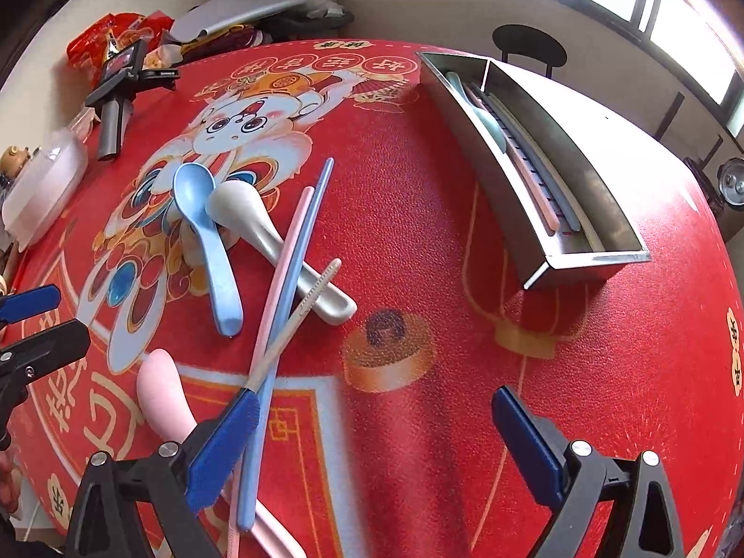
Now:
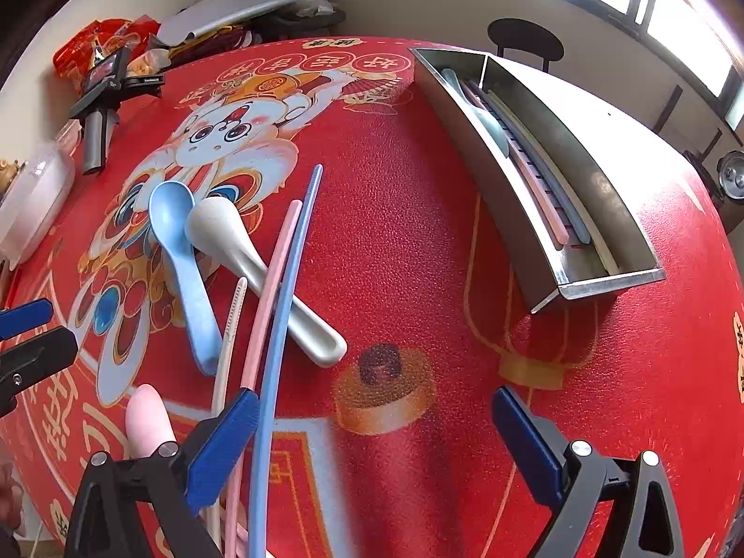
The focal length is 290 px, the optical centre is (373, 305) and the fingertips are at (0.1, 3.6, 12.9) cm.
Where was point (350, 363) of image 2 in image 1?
[358, 326]
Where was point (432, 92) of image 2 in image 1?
[437, 93]
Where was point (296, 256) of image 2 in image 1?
[306, 234]
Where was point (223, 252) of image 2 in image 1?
[244, 227]
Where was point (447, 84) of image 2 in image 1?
[451, 86]
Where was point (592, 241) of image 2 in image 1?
[582, 228]
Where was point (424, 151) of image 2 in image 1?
[428, 145]
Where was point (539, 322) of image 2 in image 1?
[531, 298]
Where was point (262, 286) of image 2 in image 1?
[278, 259]
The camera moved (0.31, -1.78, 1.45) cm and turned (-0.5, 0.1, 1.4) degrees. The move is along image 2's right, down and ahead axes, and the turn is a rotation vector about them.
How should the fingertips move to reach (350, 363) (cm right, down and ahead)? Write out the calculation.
In image 1: (358, 326)
Lens distortion: small
Corrected for the turn = (358, 326) rotated by (0.5, -0.1, -1.4) degrees = (358, 324)
Parallax in y = 324 - 363 = -39 px
Pixels from centre = 324 - 305 = 19 px
Depth = (focal length × move down - pixels from centre × move ahead) / parallax = (290 × (-1.78) - 19 × 1.45) / (-39) = (-516.2 - 27.55) / (-39) = -543.75 / (-39) = 13.9 cm
Right of the camera = (x - centre x) × depth / focal length = (350 - 373) × 13.9 / 290 = -1.1 cm
Down from the camera = (y - centre y) × depth / focal length = (363 - 305) × 13.9 / 290 = 2.8 cm
Offset = (right, down, depth) - fingertips = (-1.1, 2.8, 13.9) - (0.1, 3.6, 12.9) = (-1.2, -0.8, 1.0) cm
Between the fingers? maybe
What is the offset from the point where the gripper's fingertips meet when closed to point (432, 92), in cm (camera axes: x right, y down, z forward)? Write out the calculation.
In image 1: (437, 93)
Lens distortion: too large to triangulate
Estimated depth ≈ 19.8 cm
Right of the camera ≈ 5.2 cm
Down from the camera ≈ -18.6 cm
Offset = (right, down, depth) - fingertips = (5.2, -18.6, 19.8) - (0.1, 3.6, 12.9) = (5.1, -22.2, 6.9) cm
Between the fingers? no
